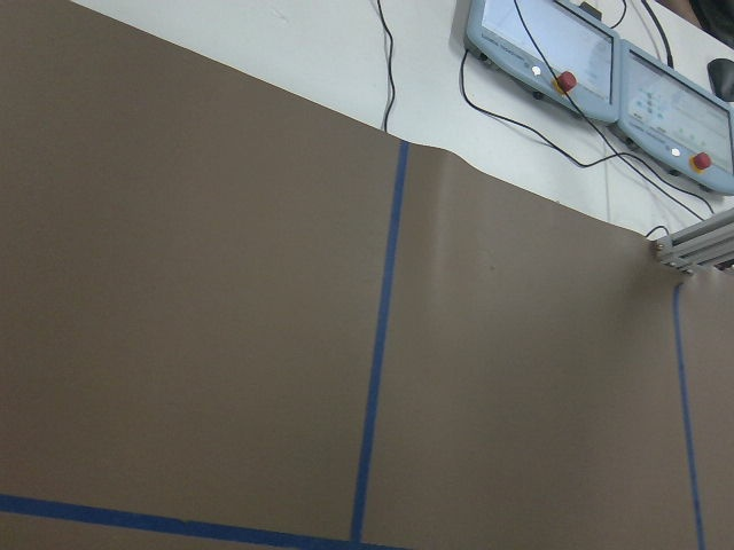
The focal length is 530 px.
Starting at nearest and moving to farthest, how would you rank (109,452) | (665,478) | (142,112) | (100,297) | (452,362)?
(109,452) → (100,297) → (142,112) → (452,362) → (665,478)

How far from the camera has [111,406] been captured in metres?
0.39

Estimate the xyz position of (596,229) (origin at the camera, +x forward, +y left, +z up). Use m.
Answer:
(0.658, -0.283, 0.060)

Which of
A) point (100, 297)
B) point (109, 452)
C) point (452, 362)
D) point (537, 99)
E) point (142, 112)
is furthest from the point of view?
point (537, 99)

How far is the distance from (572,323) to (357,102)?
388 millimetres

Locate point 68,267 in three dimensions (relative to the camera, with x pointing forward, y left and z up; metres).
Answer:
(0.402, 0.226, 0.008)

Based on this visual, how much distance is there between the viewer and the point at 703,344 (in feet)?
2.21

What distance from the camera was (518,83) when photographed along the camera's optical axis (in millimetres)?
856

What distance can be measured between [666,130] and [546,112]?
250 mm

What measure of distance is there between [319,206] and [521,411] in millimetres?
282

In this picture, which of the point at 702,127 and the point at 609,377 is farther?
the point at 702,127

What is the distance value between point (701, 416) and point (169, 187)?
63.9 cm

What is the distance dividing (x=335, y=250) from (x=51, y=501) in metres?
0.29

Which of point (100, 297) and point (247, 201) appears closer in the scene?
point (100, 297)

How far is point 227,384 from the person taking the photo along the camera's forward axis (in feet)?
1.39

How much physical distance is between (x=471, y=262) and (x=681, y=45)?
0.92 meters

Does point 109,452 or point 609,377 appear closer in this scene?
point 109,452

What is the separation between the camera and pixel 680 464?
1.943 ft

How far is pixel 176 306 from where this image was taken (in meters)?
0.42

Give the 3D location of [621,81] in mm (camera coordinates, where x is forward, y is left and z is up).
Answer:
(917, -437, 339)

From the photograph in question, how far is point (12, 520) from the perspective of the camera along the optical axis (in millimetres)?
341

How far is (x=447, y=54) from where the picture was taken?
2.652ft

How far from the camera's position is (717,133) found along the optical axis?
1005 millimetres
